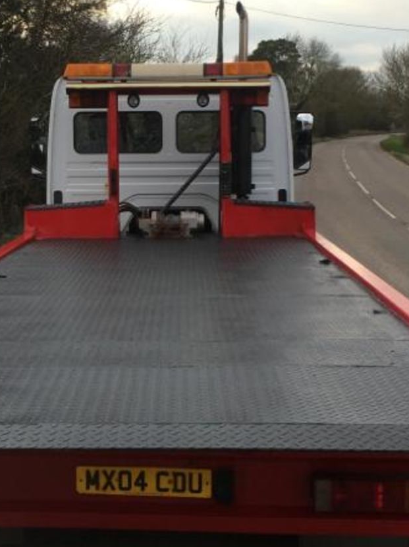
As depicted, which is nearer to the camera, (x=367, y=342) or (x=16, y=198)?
(x=367, y=342)

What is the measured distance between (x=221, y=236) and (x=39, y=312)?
3.25 m

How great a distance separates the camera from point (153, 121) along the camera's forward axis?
801cm

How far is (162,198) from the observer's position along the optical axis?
7971 mm

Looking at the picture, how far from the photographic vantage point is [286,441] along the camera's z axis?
2604 millimetres

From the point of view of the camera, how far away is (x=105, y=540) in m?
4.23

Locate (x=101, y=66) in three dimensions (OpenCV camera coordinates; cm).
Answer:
(-92, -183, 755)

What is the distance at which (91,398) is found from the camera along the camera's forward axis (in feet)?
9.65

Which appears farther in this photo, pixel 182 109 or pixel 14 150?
pixel 14 150

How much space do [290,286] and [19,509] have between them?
2455mm

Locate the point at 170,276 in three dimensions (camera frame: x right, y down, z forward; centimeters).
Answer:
(-22, 2, 539)

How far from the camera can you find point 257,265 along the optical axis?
573 centimetres

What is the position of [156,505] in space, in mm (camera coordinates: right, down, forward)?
(-166, 790, 2928)

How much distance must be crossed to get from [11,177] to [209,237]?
15025mm

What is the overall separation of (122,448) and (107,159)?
5.69 m

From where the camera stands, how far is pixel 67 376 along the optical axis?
3202mm

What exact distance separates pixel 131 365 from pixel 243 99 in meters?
4.84

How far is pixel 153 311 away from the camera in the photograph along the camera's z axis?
4376mm

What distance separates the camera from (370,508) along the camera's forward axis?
9.51 ft

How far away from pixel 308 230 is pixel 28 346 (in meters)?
3.86

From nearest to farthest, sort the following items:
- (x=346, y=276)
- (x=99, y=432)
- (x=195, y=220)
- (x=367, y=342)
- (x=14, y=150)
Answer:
(x=99, y=432) → (x=367, y=342) → (x=346, y=276) → (x=195, y=220) → (x=14, y=150)

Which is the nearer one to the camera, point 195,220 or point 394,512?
point 394,512

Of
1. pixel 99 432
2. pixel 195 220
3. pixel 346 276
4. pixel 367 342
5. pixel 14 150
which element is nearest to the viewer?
pixel 99 432
